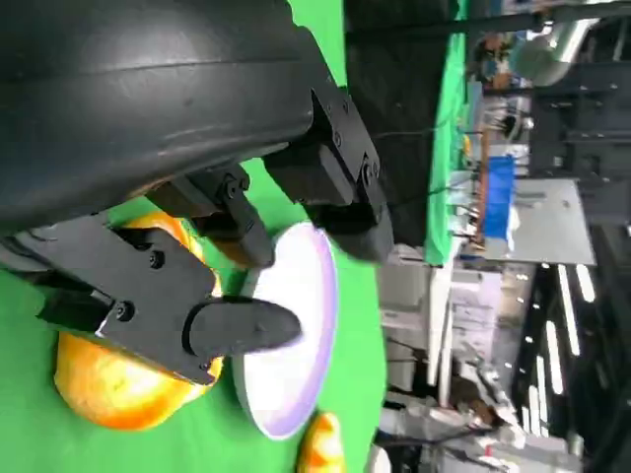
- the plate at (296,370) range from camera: 0.4 meters
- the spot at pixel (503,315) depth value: 5.7 meters
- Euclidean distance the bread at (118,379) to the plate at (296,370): 0.3 meters
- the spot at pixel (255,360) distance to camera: 0.3 meters
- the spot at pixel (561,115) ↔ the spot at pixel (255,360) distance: 2.5 meters
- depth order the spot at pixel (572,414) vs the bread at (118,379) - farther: the spot at pixel (572,414)
